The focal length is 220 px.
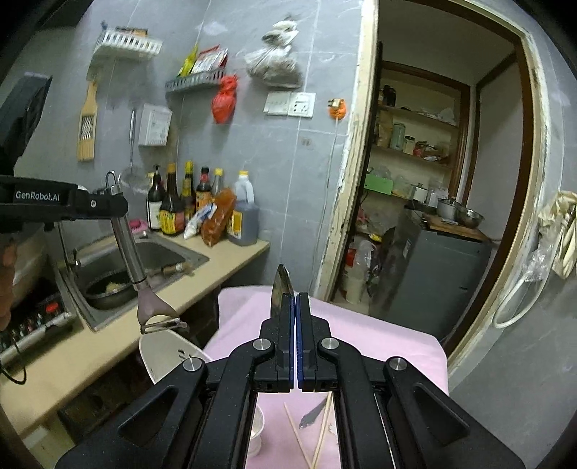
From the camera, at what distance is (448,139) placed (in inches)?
56.62

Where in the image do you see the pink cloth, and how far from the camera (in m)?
[378, 346], 0.412 m

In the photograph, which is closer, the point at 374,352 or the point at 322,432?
the point at 322,432

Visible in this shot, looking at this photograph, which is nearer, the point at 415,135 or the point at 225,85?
the point at 225,85

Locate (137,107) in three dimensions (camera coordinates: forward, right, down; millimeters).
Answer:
(583, -592, -529)

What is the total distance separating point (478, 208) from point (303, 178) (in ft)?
4.236

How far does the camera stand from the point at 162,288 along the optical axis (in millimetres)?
485

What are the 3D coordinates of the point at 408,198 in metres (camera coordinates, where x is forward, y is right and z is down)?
(1.656, 0.999, -0.381)

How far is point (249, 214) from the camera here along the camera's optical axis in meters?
0.731

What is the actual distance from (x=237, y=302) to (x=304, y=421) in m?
0.309

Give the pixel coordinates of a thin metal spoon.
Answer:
[281, 285]

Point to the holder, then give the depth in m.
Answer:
(164, 355), 0.232 m

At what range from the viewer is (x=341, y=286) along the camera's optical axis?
5.756 ft

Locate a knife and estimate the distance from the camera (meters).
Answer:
[312, 411], 0.280 meters

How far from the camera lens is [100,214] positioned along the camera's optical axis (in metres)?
0.123

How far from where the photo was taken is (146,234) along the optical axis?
2.425 ft

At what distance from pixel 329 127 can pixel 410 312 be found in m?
1.050

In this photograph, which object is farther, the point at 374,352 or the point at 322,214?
the point at 322,214

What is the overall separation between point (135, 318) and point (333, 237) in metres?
0.637

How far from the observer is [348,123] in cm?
59.7

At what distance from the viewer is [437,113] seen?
137.9 cm
